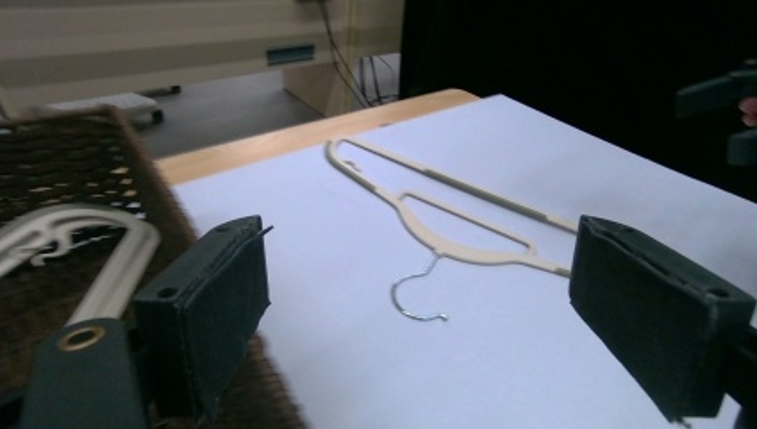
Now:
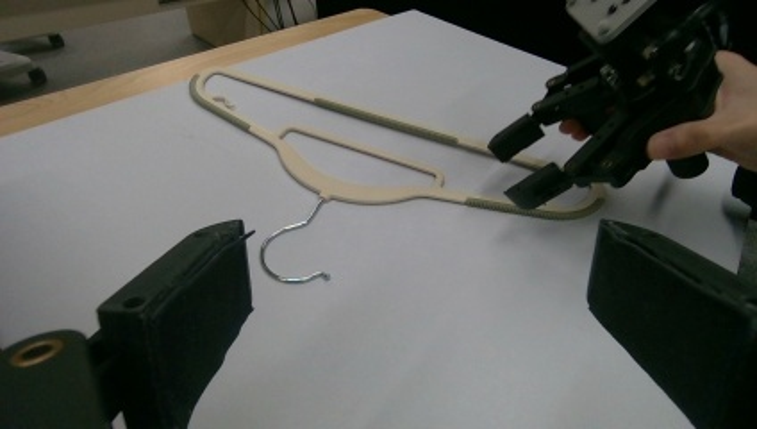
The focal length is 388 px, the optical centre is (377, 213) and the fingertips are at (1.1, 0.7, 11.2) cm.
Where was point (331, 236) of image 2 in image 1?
[445, 286]
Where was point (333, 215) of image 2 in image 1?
[446, 269]
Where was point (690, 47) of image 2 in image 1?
out of view
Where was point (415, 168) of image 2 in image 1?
[511, 238]
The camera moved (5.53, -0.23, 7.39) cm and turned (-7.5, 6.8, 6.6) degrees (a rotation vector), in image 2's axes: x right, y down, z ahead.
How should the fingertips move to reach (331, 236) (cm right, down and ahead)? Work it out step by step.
Match in image 1: (445, 286)
Lens distortion: small
Corrected for the turn = (445, 286) rotated by (7.5, -6.8, -6.6) degrees = (402, 228)
Shift in x = 402 − 331 = 71 px
Pixels from centre = 402 − 377 = 25 px
Depth = (focal length × move right − pixels from centre × move ahead) ÷ shift = (388 × 5.53 − 25 × 7.39) ÷ 71 = (2145.64 − 184.75) ÷ 71 = 1960.89 ÷ 71 = 27.6 cm
Right of the camera = (x − centre x) × depth ÷ focal length = (331 − 377) × 27.6 ÷ 388 = -3.3 cm
Down from the camera = (y − centre y) × depth ÷ focal length = (236 − 213) × 27.6 ÷ 388 = 1.6 cm
Offset = (right, down, depth) − fingertips = (-3.3, 1.6, 27.6) − (1.1, 0.7, 11.2) = (-4.4, 0.9, 16.4) cm
Between the fingers? no
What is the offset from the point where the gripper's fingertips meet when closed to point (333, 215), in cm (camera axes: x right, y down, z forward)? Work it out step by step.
Match in image 1: (446, 269)
Lens distortion: small
Corrected for the turn = (446, 269) rotated by (7.5, -6.8, -6.6) degrees = (402, 212)
Shift in x = 402 − 333 = 69 px
Pixels from centre = 402 − 377 = 25 px
Depth = (focal length × move right − pixels from centre × move ahead) ÷ shift = (388 × 5.53 − 25 × 7.39) ÷ 69 = (2145.64 − 184.75) ÷ 69 = 1960.89 ÷ 69 = 28.4 cm
Right of the camera = (x − centre x) × depth ÷ focal length = (333 − 377) × 28.4 ÷ 388 = -3.2 cm
Down from the camera = (y − centre y) × depth ÷ focal length = (215 − 213) × 28.4 ÷ 388 = 0.1 cm
Offset = (right, down, depth) − fingertips = (-3.2, 0.1, 28.4) − (1.1, 0.7, 11.2) = (-4.3, -0.6, 17.2) cm
Between the fingers? no
